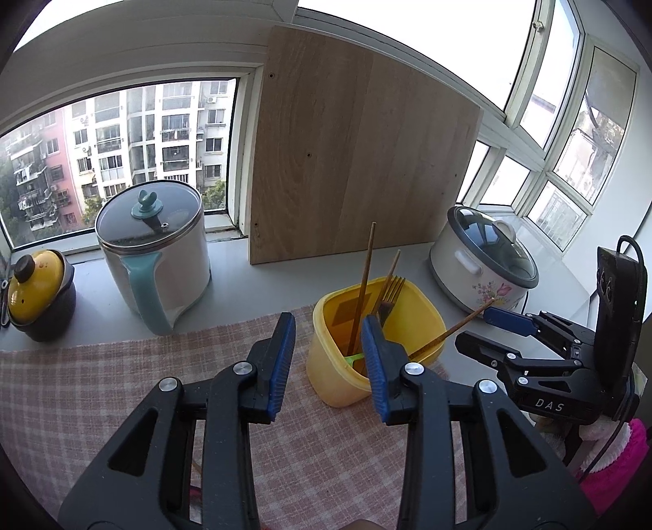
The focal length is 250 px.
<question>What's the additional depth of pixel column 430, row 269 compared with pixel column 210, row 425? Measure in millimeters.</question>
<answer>Compared with pixel column 210, row 425, pixel column 430, row 269 is farther from the lens by 533 mm.</answer>
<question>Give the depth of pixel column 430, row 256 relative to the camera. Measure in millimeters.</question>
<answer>Measured from the camera, pixel column 430, row 256 is 572 mm away.</answer>
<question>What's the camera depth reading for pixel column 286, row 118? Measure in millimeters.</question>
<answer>Pixel column 286, row 118 lies at roughly 330 mm from the camera.</answer>
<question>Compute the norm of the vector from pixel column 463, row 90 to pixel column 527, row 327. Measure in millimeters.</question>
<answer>Pixel column 527, row 327 lies at a distance from pixel column 463, row 90 of about 669 mm.</answer>
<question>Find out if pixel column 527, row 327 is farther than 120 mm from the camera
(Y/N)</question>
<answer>Y</answer>
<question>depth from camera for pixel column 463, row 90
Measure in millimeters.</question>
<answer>The distance from the camera to pixel column 463, row 90 is 516 mm.</answer>
